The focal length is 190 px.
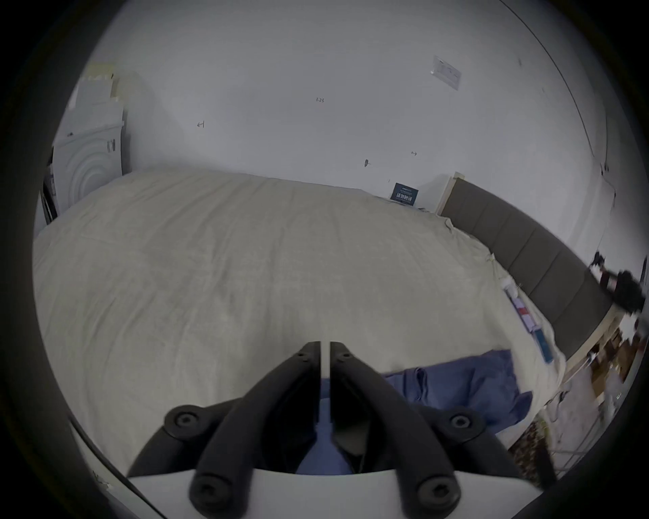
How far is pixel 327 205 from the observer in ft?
2.255

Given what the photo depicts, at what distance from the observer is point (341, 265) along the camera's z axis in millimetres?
408

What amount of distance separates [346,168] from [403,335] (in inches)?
37.44

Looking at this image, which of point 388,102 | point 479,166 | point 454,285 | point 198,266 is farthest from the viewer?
point 479,166

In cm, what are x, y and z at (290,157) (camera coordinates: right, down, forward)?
(-18.5, -55.4, 93.2)

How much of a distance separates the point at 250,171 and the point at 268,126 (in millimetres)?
267

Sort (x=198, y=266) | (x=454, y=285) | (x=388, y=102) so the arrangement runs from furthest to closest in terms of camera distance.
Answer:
1. (x=388, y=102)
2. (x=454, y=285)
3. (x=198, y=266)

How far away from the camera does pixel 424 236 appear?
0.677 metres

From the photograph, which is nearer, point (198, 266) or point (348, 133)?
point (198, 266)

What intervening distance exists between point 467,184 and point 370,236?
839 mm

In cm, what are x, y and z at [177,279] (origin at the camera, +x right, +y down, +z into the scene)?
(-25.1, 3.3, 26.2)

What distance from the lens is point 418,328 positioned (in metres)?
0.312

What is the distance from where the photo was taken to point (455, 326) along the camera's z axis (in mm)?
332

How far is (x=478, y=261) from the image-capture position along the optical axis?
2.044ft

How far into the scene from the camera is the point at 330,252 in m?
0.437

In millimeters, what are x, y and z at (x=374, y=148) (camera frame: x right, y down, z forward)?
(273, -626, 930)

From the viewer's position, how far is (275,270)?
0.347m

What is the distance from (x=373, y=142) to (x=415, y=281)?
0.857 meters

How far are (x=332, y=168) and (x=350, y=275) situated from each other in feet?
2.653

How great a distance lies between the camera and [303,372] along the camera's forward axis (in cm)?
7.5

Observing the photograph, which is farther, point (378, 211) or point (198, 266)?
point (378, 211)

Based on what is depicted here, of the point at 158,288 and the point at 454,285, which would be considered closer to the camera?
the point at 158,288

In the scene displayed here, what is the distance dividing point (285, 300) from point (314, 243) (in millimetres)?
187
